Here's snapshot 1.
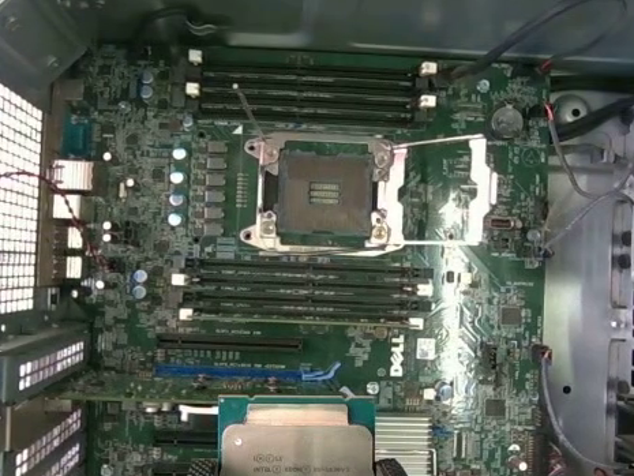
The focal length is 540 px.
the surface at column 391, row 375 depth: 13.4 inches
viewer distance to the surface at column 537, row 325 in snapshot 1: 13.8 inches
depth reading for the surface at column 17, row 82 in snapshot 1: 10.4 inches
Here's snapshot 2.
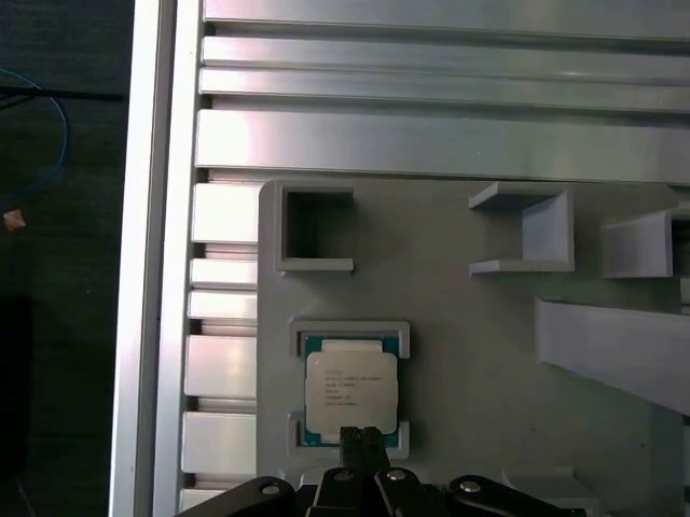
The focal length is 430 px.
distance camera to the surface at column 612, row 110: 8.9 inches
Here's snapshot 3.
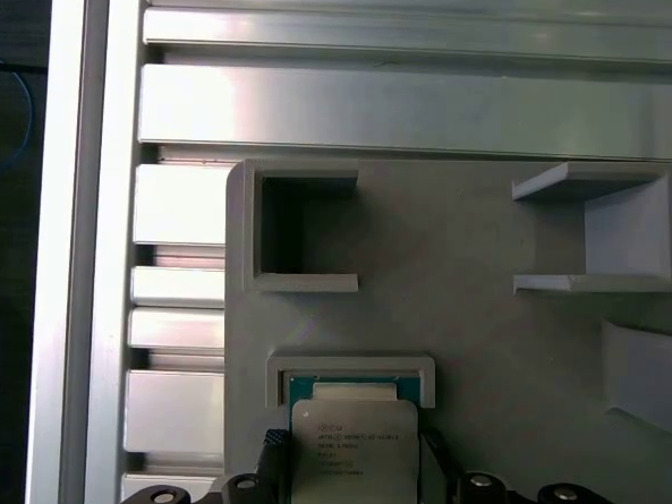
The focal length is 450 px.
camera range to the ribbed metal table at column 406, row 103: 6.8 inches
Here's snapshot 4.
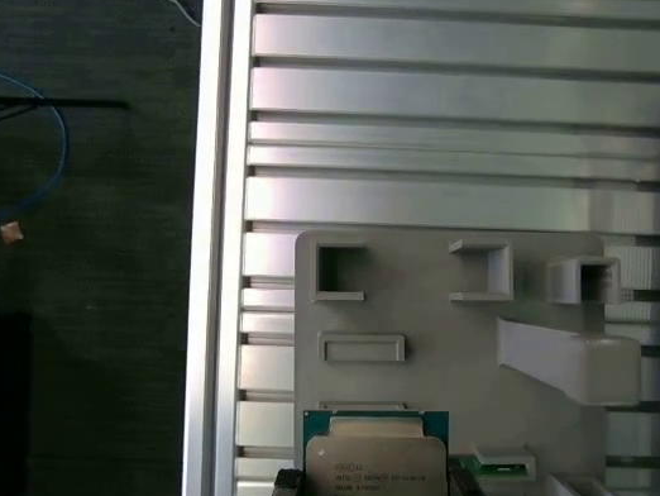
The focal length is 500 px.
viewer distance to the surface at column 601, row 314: 13.4 inches
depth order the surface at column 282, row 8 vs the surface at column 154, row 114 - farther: the surface at column 154, row 114
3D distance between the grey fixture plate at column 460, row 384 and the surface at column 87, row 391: 43.2 inches
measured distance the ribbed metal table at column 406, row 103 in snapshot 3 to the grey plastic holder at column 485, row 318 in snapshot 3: 3.4 inches
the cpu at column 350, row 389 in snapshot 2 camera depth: 7.8 inches
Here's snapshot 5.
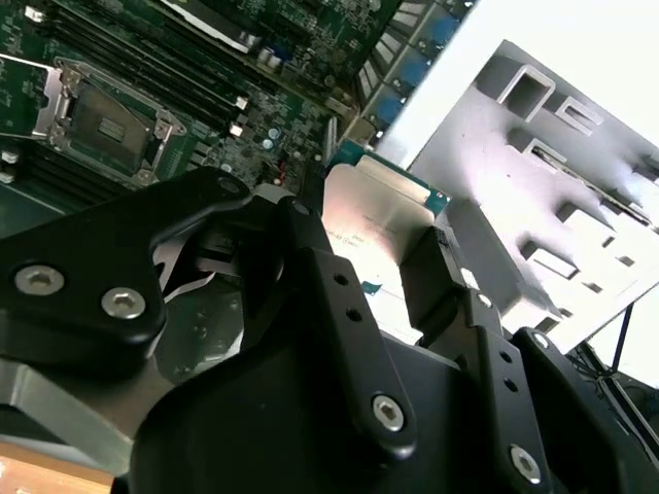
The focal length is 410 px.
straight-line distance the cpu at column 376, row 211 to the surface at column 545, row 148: 9.3 inches
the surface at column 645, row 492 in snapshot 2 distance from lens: 8.4 inches
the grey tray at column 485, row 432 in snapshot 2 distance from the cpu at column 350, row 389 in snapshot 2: 3.0 inches
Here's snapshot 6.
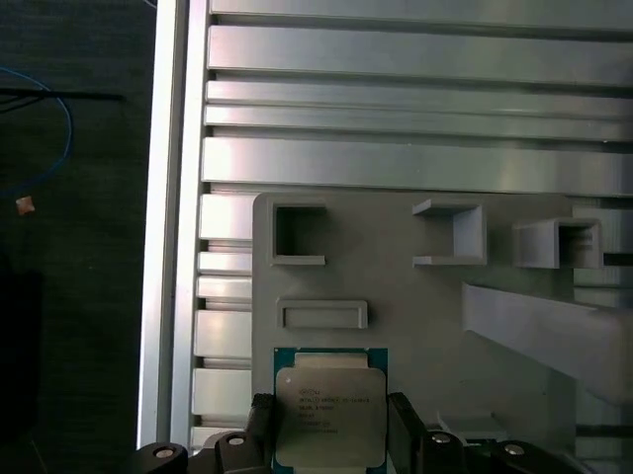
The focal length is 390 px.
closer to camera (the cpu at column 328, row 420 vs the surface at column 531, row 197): the cpu at column 328, row 420
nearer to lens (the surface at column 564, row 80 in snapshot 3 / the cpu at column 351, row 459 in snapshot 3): the cpu at column 351, row 459 in snapshot 3
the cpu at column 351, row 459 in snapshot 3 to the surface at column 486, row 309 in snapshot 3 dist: 2.8 inches
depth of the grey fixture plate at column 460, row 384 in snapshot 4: 13.3 inches
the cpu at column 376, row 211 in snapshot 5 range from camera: 5.8 inches
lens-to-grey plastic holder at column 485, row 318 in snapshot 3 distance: 6.5 inches
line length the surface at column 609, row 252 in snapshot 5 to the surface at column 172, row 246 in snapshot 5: 17.2 inches
